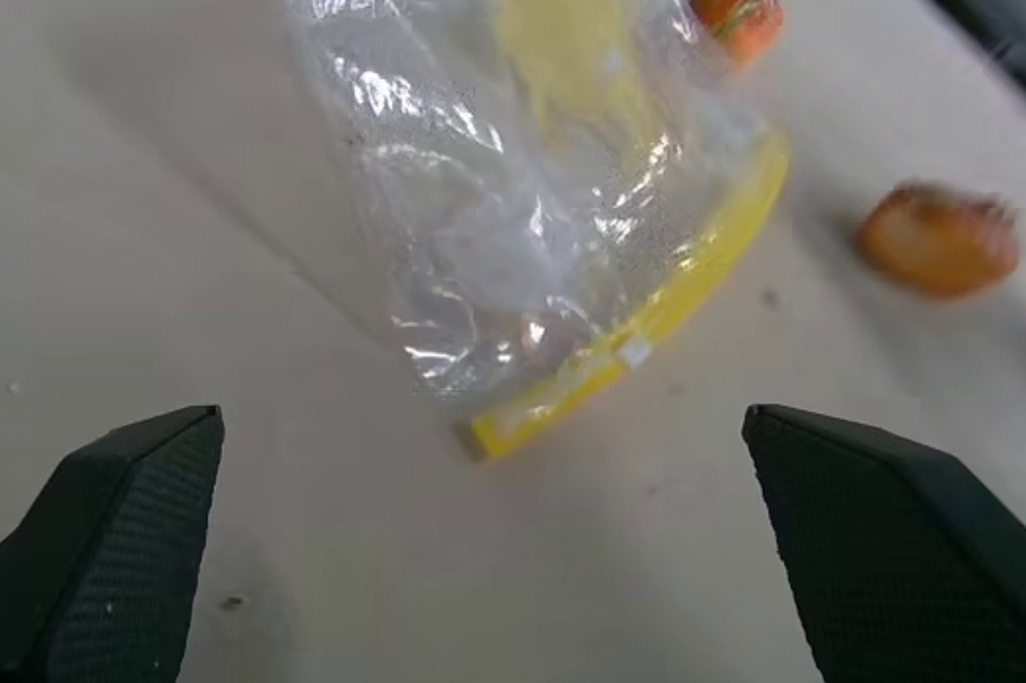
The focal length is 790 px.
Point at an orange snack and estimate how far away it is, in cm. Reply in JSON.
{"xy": [947, 242], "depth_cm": 32.2}
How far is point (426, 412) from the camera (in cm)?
17.2
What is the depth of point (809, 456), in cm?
8.9
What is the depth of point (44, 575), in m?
0.063
